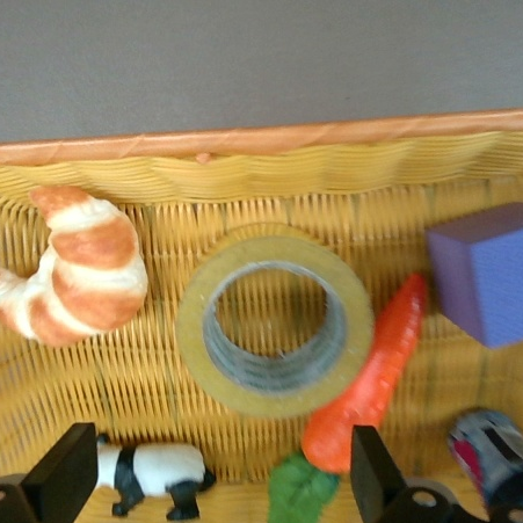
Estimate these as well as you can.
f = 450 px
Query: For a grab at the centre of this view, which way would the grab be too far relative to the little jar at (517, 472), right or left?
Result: Left.
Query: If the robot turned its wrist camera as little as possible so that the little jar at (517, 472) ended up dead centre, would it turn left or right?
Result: Right.
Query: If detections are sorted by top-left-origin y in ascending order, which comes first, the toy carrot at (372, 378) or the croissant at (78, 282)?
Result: The croissant.
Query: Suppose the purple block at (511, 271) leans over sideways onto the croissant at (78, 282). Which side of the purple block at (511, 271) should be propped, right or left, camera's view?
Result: Left.
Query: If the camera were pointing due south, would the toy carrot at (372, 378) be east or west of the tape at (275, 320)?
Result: West.
